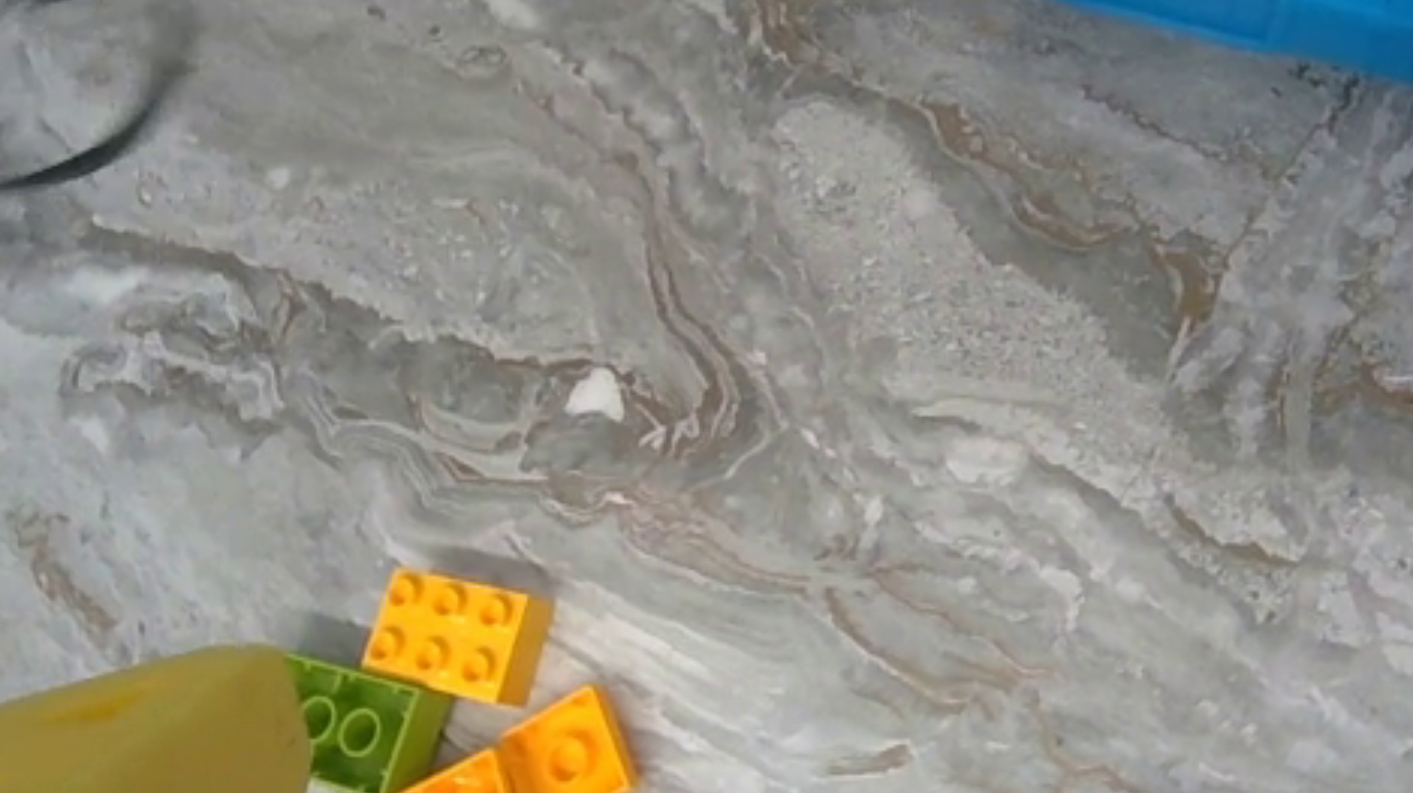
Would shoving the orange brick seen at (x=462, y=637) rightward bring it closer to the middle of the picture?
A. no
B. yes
B.

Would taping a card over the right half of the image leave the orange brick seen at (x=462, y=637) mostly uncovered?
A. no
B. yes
B.

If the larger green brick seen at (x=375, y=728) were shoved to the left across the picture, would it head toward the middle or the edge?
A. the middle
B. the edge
B.

